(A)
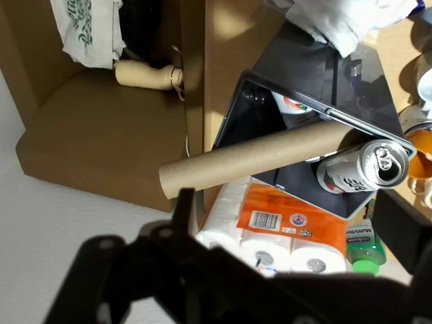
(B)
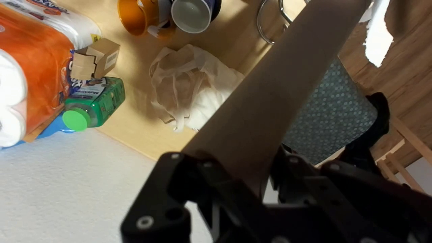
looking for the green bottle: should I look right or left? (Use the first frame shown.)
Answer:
Right.
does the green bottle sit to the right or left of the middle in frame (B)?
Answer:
Left.
